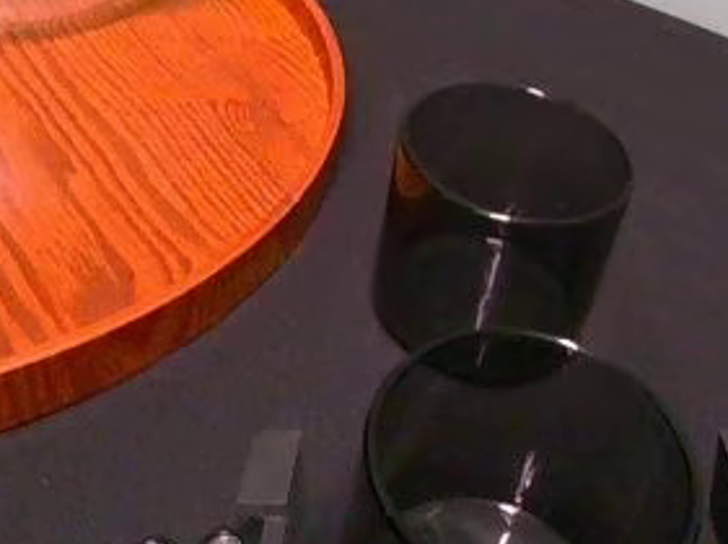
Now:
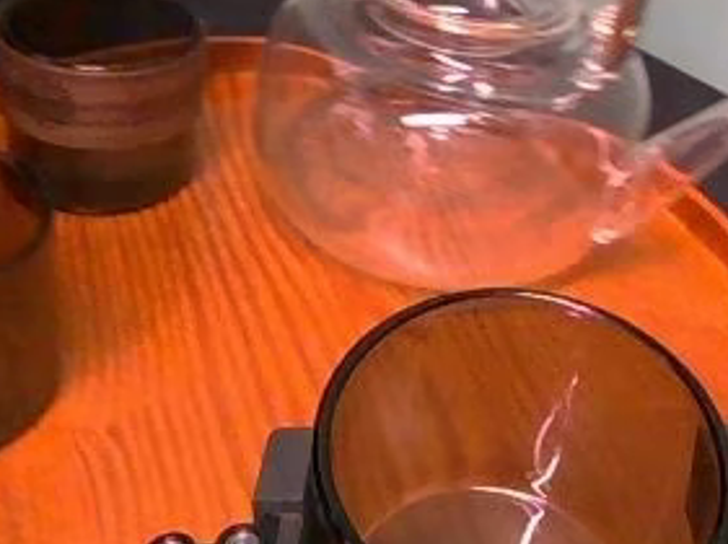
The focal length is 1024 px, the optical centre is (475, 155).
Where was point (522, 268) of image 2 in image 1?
[67, 6]
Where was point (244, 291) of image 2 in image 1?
out of view
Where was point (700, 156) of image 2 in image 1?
out of view
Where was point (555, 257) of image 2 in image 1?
out of view
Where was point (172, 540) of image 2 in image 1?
on the gripper
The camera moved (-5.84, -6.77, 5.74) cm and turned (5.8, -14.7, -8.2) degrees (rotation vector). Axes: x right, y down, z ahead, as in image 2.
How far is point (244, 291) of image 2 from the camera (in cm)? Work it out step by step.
Match in image 1: out of view, so can't triangulate
Depth ≈ 33.3 cm
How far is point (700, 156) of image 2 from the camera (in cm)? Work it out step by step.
Match in image 1: out of view, so can't triangulate
Depth ≈ 32.5 cm
